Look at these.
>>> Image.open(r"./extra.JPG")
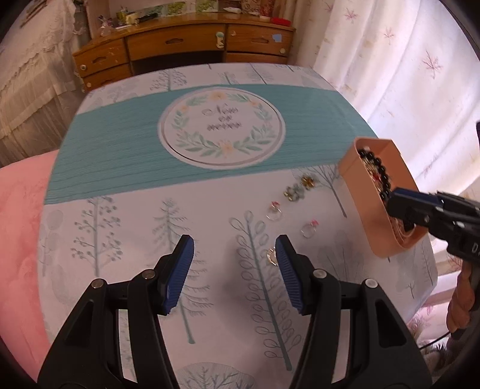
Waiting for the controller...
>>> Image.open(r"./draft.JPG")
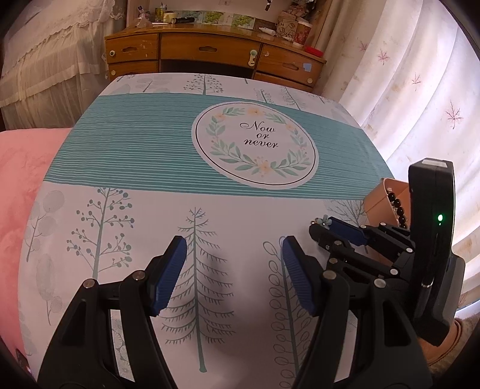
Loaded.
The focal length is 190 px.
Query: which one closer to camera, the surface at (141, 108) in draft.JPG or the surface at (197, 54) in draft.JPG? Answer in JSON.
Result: {"result": "surface at (141, 108) in draft.JPG"}
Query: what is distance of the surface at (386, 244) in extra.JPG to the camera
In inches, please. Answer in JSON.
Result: {"result_in": 6.4}
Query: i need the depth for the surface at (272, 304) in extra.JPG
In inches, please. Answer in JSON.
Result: {"result_in": 6.2}
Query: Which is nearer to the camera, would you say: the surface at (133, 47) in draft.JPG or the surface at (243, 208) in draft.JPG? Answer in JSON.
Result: {"result": "surface at (243, 208) in draft.JPG"}
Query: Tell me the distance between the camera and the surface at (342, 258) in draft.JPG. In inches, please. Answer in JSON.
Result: {"result_in": 4.8}
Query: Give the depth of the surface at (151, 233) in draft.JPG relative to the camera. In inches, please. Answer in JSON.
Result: {"result_in": 6.4}
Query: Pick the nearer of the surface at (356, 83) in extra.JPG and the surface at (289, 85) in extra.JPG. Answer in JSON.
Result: {"result": "surface at (289, 85) in extra.JPG"}
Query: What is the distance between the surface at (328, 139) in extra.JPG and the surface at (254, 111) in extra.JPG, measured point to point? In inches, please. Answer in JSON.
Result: {"result_in": 5.4}
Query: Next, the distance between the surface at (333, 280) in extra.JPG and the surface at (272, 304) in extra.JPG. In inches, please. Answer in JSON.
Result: {"result_in": 4.6}
